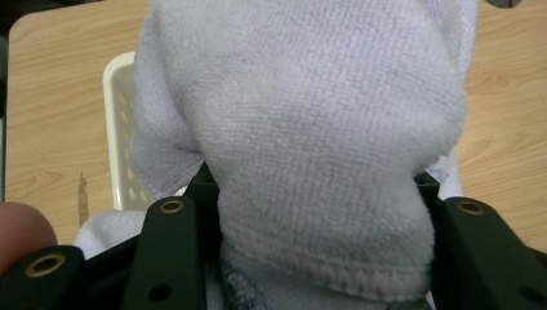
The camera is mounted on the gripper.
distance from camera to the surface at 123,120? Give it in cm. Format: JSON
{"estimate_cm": 20.5}

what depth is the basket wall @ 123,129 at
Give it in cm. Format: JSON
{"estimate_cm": 20.2}

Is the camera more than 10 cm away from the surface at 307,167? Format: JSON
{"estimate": false}

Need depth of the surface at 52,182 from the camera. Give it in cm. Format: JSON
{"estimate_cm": 26.9}

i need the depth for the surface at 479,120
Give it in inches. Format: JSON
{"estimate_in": 10.9}

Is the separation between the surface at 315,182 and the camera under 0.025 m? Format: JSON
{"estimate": false}

